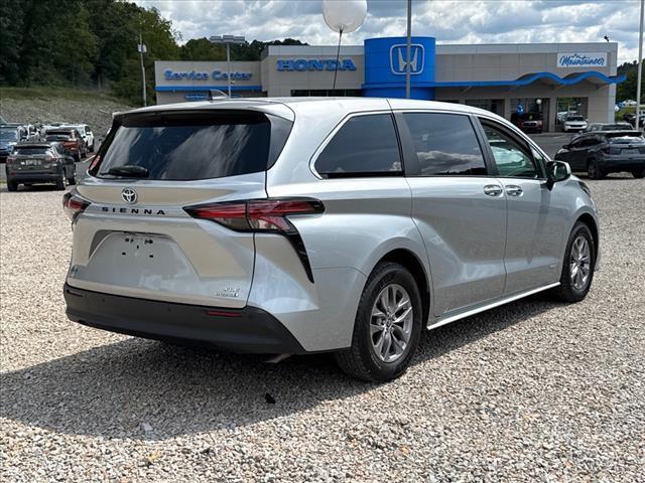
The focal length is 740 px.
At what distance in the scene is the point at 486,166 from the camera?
5715 millimetres

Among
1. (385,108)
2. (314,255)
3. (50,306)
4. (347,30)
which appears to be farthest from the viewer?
(347,30)

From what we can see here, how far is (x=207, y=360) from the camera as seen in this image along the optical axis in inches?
208

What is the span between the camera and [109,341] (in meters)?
5.88

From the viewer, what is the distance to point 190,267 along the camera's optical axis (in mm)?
4176

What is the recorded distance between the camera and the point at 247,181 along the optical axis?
13.4 feet

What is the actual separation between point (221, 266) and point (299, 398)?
40.1 inches

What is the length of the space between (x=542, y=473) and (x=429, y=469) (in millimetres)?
532

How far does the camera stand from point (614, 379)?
476 cm

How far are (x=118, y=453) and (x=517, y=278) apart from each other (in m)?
3.51

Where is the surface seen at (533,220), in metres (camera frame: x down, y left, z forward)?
(-0.17, -1.75, 6.12)

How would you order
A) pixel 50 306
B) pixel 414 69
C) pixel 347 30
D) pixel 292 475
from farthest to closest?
1. pixel 414 69
2. pixel 347 30
3. pixel 50 306
4. pixel 292 475

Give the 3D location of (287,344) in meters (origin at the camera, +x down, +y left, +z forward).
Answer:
(0.58, 0.19, 4.12)

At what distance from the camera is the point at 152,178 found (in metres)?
4.36

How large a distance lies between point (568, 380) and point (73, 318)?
324cm

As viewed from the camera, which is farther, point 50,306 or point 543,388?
point 50,306

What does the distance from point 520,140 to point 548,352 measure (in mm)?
1902

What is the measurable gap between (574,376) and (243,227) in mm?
2413

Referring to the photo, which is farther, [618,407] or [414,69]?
[414,69]

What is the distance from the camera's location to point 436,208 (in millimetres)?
5062

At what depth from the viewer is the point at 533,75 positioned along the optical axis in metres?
57.7

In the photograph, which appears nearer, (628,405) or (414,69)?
(628,405)

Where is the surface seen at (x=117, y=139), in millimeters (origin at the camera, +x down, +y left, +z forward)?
(-674, 1352, 4867)
